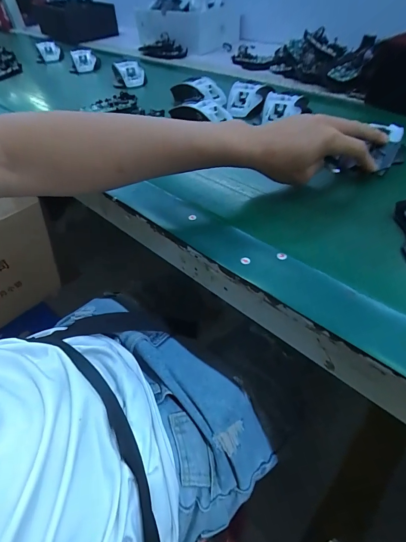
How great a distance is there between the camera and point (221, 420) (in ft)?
1.04

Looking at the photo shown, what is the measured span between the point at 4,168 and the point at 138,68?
0.54 meters

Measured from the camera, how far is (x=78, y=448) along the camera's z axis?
24.1cm

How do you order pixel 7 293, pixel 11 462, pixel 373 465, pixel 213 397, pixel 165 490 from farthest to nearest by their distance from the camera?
pixel 373 465
pixel 7 293
pixel 213 397
pixel 165 490
pixel 11 462

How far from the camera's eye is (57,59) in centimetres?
81.0

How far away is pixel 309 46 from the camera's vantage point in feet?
2.06

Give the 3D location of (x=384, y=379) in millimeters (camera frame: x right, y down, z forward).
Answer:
(132, 79, 221)

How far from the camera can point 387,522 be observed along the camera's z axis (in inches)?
28.16

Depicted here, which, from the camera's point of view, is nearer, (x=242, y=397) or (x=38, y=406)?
(x=38, y=406)

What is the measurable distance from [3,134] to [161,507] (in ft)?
1.14

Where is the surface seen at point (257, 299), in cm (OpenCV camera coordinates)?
(4.9, 2.6, 27.5)

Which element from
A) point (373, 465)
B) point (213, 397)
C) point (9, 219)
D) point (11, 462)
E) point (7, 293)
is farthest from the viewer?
point (373, 465)

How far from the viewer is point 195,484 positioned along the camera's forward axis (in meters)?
0.29

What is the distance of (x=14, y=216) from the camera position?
532 mm

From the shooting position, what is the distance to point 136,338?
0.36 metres

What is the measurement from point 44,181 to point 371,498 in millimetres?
968

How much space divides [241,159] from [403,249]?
0.18 m

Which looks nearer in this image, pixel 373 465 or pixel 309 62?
pixel 309 62

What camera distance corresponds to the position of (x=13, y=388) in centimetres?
25.2

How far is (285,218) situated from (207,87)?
324 millimetres

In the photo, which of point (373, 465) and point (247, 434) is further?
point (373, 465)

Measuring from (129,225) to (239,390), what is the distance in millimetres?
236

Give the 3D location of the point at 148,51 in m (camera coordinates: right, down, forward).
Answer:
(-0.148, -0.591, 0.819)
